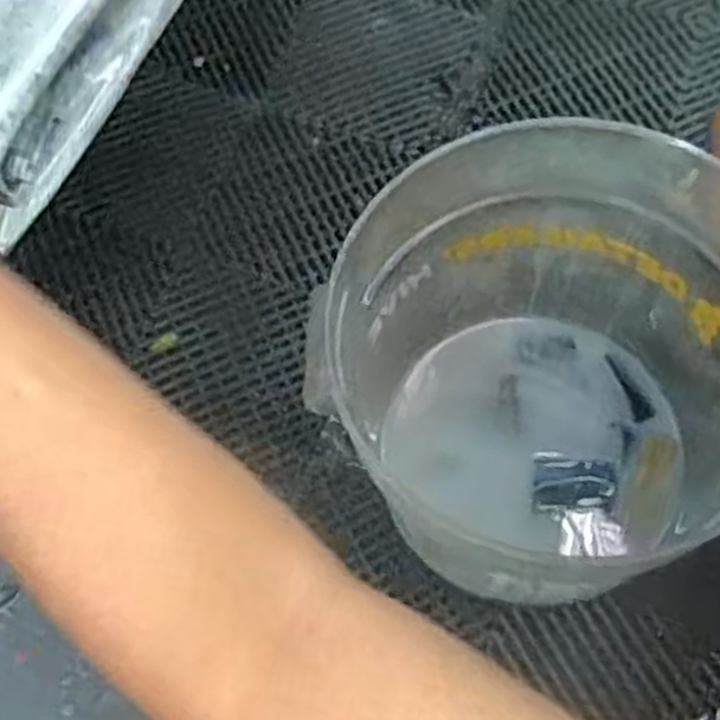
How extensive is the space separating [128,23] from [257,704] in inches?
17.68

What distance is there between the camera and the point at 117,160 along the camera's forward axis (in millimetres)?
986

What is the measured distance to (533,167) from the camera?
68.8 centimetres

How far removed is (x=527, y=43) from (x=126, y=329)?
54.7cm

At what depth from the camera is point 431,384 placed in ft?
2.692

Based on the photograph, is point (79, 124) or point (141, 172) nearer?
point (79, 124)

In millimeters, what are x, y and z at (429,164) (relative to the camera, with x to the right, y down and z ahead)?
(48, -137, 663)

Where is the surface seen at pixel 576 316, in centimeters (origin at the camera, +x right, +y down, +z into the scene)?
(19.4, -3.8, 84.9)

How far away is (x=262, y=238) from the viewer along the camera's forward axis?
96.3 cm

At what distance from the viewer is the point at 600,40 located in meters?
1.061

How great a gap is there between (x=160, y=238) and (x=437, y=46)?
0.387 metres

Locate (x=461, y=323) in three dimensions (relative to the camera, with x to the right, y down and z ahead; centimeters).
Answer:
(9.0, -3.2, 83.9)

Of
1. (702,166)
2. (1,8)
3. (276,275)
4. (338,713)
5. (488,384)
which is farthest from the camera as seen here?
(276,275)

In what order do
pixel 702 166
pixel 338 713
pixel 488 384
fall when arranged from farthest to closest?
pixel 488 384
pixel 702 166
pixel 338 713

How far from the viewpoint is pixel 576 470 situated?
79.1 cm

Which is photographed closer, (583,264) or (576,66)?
(583,264)

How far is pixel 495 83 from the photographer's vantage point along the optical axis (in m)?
1.040

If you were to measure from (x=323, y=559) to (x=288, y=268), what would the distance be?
680 mm

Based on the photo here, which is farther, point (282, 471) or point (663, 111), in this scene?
point (663, 111)

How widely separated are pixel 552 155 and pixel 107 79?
31.2 cm

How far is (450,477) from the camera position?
2.571 ft

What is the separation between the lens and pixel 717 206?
0.649m

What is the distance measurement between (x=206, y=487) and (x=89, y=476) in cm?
3.8
